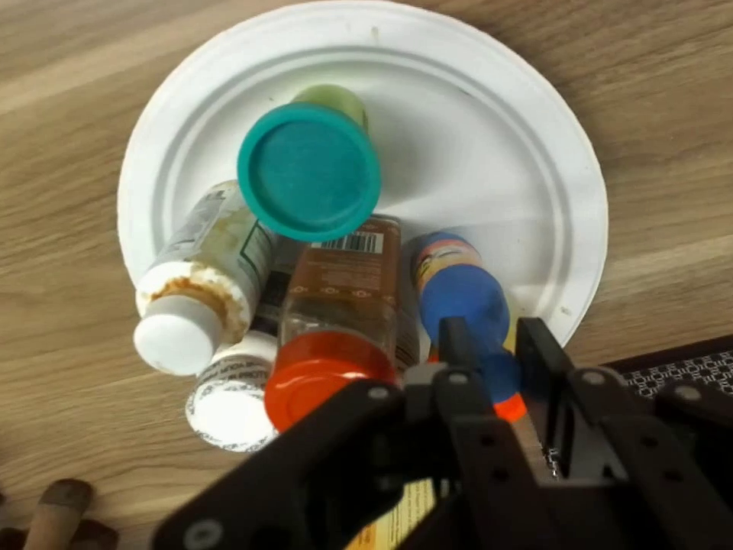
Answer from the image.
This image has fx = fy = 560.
Which is closest to the camera between the point at (269,66) and the blue bottle at (464,299)?
(a) the point at (269,66)
(b) the blue bottle at (464,299)
Answer:
b
Looking at this photo, would you say the point at (560,525) is nearer to the camera than the point at (527,281)?
(a) Yes
(b) No
Answer:
a
Does the point at (670,487) sit beyond the 6 cm mark from the camera?
(a) No
(b) Yes
Answer:
b
What distance separates the blue bottle at (464,299) from the point at (174,221)?
(a) 7.3 cm
(b) 29.8 cm
(c) 14.8 cm
Answer:
c
